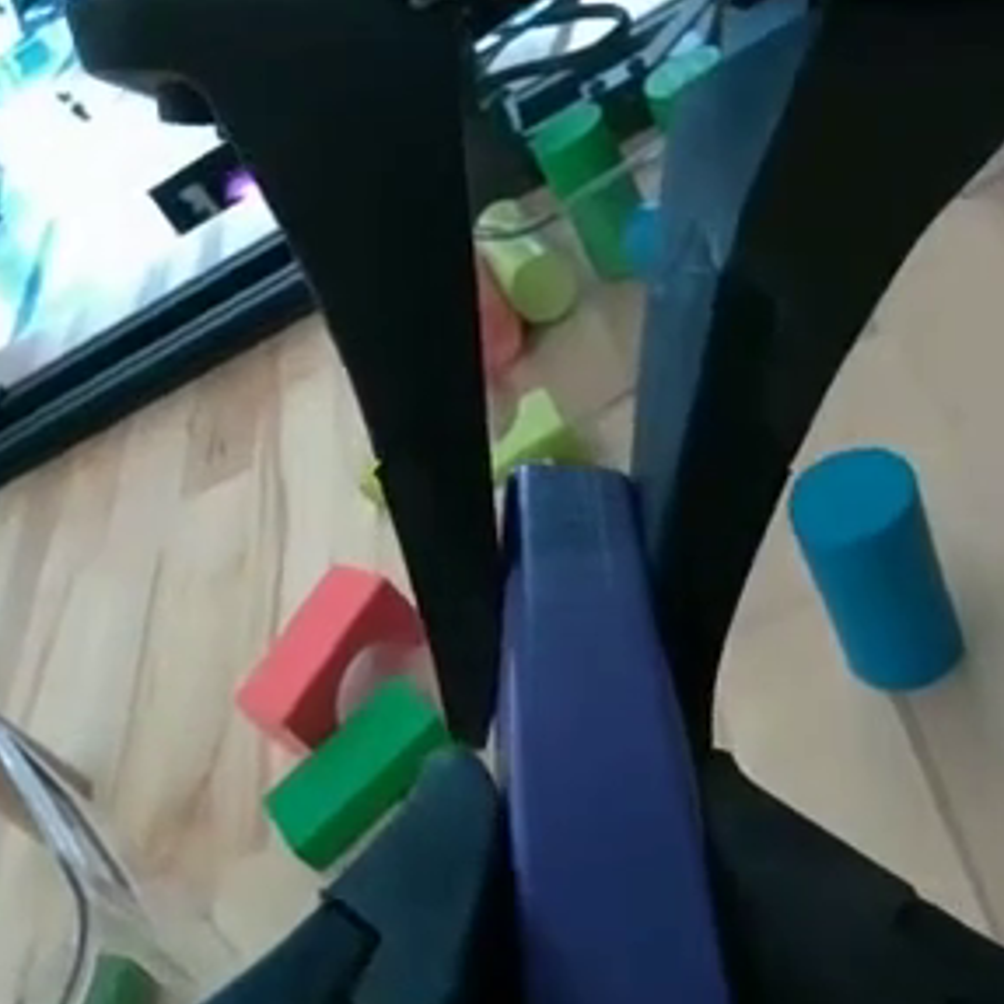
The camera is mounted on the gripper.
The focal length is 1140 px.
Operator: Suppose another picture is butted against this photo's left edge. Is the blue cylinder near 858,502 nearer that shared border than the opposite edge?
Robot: no
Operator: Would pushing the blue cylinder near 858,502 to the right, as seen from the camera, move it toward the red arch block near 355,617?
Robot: no
